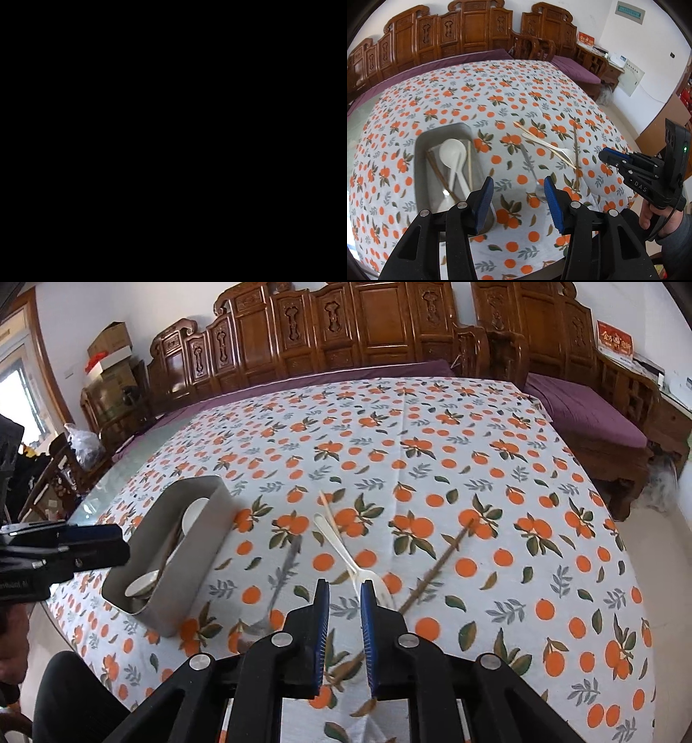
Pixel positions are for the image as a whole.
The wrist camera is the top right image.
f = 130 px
Estimate the distance from the camera to the dark chopstick at (576, 155).
=> 12 inches
What's the as-the-crow-flies distance from the metal spoon at (532, 172) to the metal tray at (420, 151)?
=> 10 inches
How far away does the metal tray at (420, 151) sit from the point where this was shot?
=> 9 inches
Camera-to-point at (621, 189) range?
=> 11 inches
Of the point at (600, 137) and the white plastic fork at (549, 147), which lies nearer to the camera?
=> the white plastic fork at (549, 147)
The metal spoon at (532, 172) is how far from the camera?
=> 11 inches
